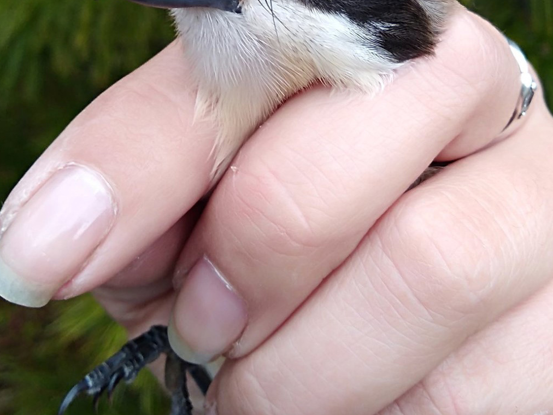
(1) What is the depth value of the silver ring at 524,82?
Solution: Around 0.146 m.
